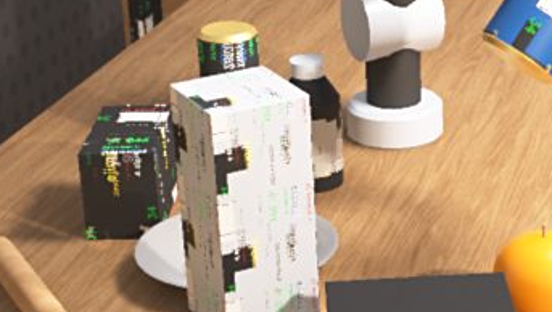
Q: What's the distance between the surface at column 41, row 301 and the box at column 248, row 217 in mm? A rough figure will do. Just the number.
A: 197
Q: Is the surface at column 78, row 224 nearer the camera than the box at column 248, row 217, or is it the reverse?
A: box at column 248, row 217
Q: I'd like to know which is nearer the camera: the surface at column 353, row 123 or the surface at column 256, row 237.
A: surface at column 256, row 237
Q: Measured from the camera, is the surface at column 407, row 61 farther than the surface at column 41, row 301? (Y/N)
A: Y
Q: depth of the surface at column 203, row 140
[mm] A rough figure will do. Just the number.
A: 1006
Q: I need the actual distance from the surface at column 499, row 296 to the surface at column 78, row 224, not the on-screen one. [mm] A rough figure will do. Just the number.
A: 447
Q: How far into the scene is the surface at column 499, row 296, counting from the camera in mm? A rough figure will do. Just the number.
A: 997
